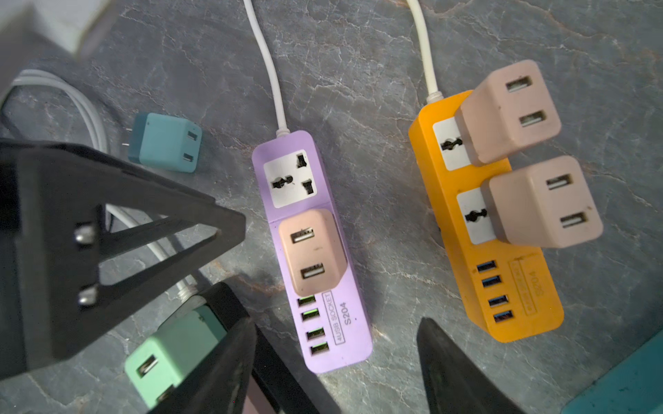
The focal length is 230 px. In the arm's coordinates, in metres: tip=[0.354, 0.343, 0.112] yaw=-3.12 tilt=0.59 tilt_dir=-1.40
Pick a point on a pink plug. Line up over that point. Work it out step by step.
Pink plug: pixel (312, 258)
Going straight down, the gripper lands at: (342, 288)
Offset right in the image ~ -0.012 m
Offset up in the image ~ 0.025 m
Image right, in the arm's axes = (cos(yaw), sin(yaw)) = (cos(-3.12), sin(-3.12)) = (-1.000, -0.022)
Image up, in the arm's axes = (-sin(yaw), cos(yaw)) = (0.022, -1.000)
Move = offset right * image right + offset up * image up = -0.012 * (-1.000, -0.022) + 0.025 * (0.022, -1.000) = (0.013, -0.025) m
Goal = tip + move = (0.354, 0.343) + (0.013, -0.025) = (0.367, 0.318) m
Distance to move = sqrt(0.013**2 + (-0.025)**2) = 0.028 m
Lined up before moving (within 0.02 m)? 0.028 >= 0.02, so no
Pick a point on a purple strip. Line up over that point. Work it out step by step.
Purple strip: pixel (360, 344)
Going straight down, the gripper lands at: (342, 288)
Offset right in the image ~ 0.012 m
Offset up in the image ~ -0.034 m
Image right, in the arm's axes = (cos(yaw), sin(yaw)) = (cos(-3.12), sin(-3.12)) = (-1.000, -0.022)
Image up, in the arm's axes = (-sin(yaw), cos(yaw)) = (0.022, -1.000)
Move = offset right * image right + offset up * image up = 0.012 * (-1.000, -0.022) + (-0.034) * (0.022, -1.000) = (-0.013, 0.034) m
Goal = tip + move = (0.354, 0.343) + (-0.013, 0.034) = (0.341, 0.377) m
Distance to move = sqrt((-0.013)**2 + 0.034**2) = 0.036 m
Lined up before moving (within 0.02 m)? 0.036 >= 0.02, so no
